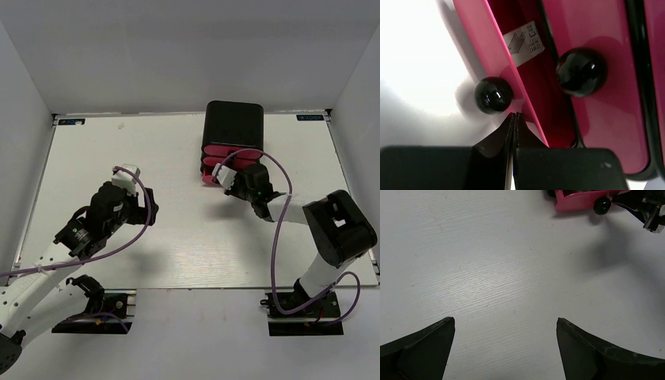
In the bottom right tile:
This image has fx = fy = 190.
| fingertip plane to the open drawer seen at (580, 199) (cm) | 26.6 |
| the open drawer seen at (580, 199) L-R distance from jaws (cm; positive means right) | 12.8 |
